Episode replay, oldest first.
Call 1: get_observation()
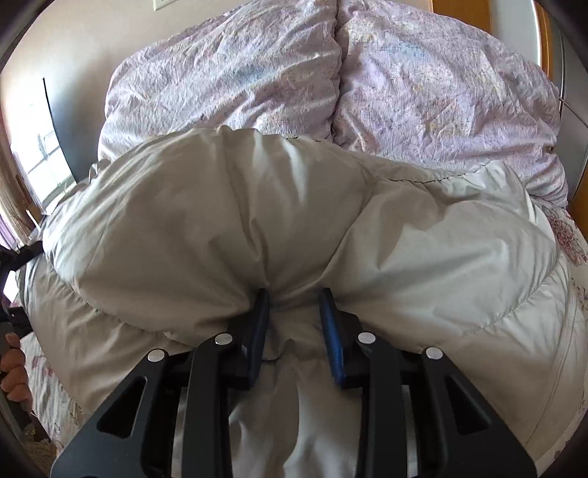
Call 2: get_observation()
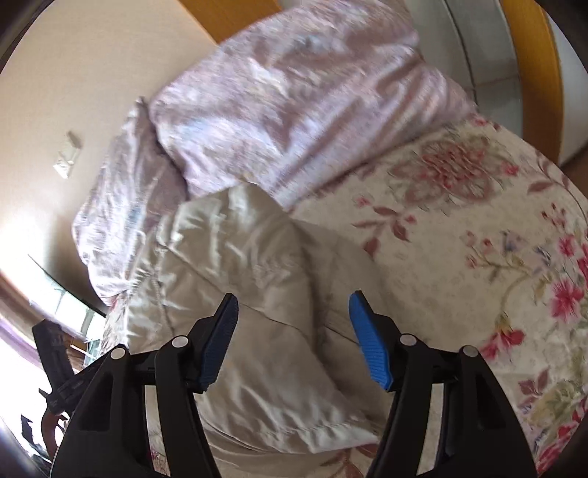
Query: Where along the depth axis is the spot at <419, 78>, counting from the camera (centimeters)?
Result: 25.8
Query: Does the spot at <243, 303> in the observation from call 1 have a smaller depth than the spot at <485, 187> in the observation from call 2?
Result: Yes
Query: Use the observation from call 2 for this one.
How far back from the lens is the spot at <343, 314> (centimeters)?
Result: 16.2
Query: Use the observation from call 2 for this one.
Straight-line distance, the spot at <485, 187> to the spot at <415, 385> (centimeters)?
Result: 26.6
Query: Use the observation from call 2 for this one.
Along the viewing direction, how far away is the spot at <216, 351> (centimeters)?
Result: 7.9
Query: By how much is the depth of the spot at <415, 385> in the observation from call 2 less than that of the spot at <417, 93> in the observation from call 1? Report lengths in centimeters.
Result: 20.4
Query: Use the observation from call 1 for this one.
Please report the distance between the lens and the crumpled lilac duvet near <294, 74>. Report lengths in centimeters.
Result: 28.2
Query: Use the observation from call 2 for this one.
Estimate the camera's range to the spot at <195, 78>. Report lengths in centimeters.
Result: 31.8
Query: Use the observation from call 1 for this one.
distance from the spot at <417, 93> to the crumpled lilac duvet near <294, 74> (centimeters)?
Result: 19.2
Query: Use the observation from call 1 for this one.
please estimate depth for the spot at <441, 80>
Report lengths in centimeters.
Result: 22.5
